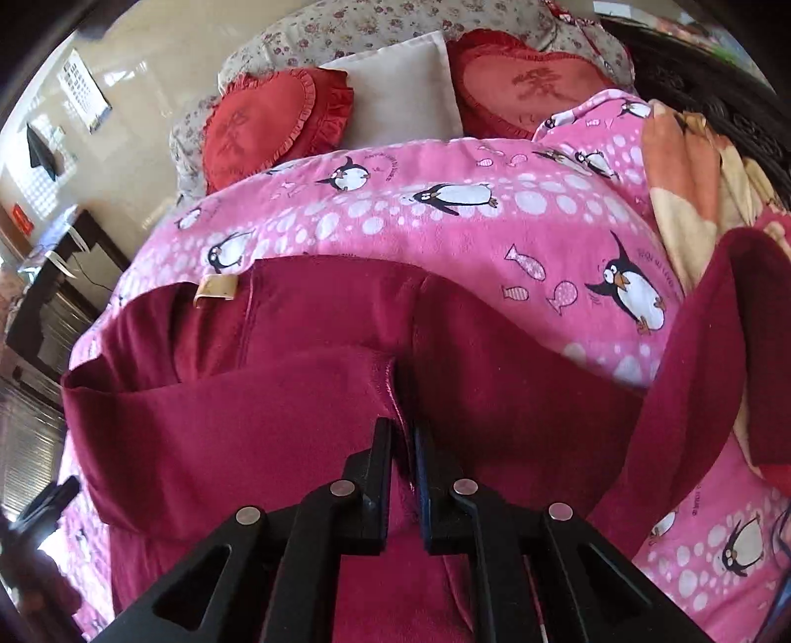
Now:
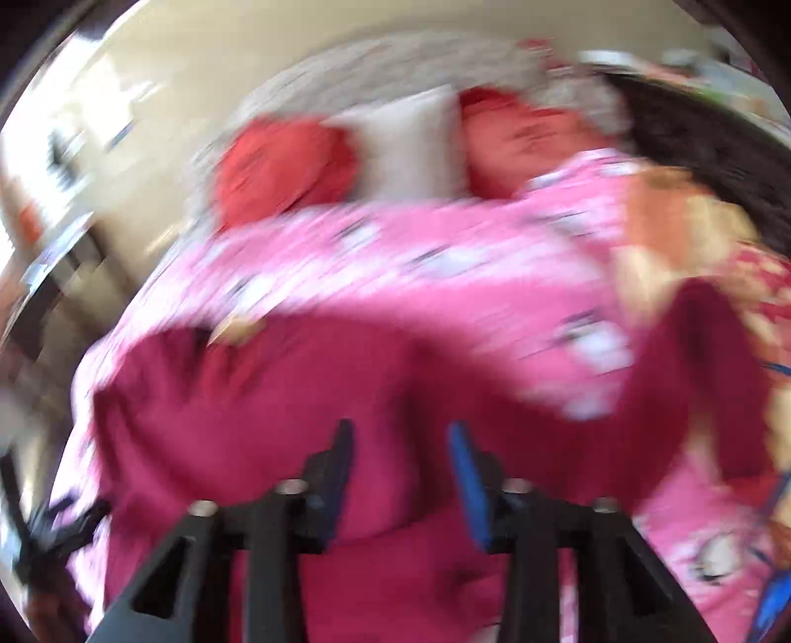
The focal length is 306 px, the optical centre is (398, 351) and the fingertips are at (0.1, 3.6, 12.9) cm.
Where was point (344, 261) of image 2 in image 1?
[341, 199]
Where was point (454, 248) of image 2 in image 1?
[467, 180]
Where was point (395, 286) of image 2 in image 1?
[402, 221]
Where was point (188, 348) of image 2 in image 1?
[168, 314]
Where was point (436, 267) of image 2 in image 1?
[450, 199]
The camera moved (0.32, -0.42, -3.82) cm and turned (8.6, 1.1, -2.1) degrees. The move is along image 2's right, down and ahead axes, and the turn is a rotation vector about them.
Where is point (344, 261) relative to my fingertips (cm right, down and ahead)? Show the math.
Same point in image 1: (341, 199)
Lens distortion: too large to triangulate
Depth by eye ≈ 26.8 cm
Right of the camera ≈ -4.9 cm
Down from the camera ≈ -8.2 cm
Offset = (right, down, depth) - fingertips = (-4.9, -8.2, 26.8) - (0.1, 3.6, 12.9) = (-5.0, -11.8, 13.9) cm
Would closing now pinch that exact spot? no
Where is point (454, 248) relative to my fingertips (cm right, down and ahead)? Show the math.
Same point in image 1: (467, 180)
Lens distortion: too large to triangulate
Depth by eye ≈ 24.5 cm
Right of the camera ≈ 4.8 cm
Down from the camera ≈ -8.7 cm
Offset = (right, down, depth) - fingertips = (4.8, -8.7, 24.5) - (0.1, 3.6, 12.9) = (4.7, -12.3, 11.6) cm
Would closing now pinch that exact spot? no
